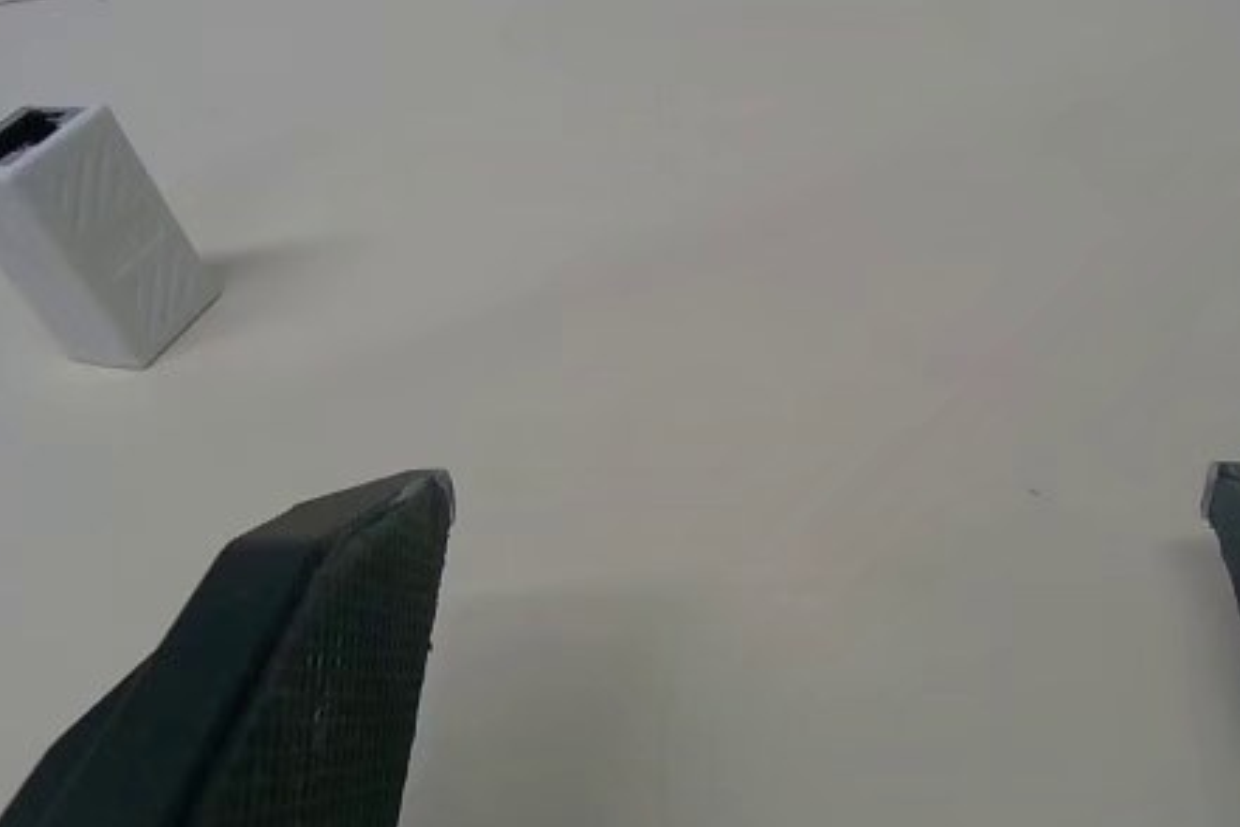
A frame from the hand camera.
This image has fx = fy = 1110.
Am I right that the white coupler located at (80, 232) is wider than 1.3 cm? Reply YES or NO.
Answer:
YES.
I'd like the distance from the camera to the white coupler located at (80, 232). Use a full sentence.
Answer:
Along the camera's viewing axis, the white coupler located at (80, 232) is 15.5 cm out.
